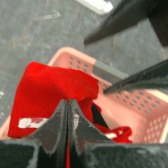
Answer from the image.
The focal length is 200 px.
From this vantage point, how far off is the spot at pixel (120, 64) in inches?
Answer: 17.4 inches.
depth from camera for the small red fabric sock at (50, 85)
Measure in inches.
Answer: 6.7 inches.
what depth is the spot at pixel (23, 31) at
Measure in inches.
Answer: 18.0 inches.
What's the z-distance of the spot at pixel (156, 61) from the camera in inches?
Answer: 17.9 inches.
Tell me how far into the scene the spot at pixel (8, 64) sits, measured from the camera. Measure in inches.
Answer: 16.4 inches.
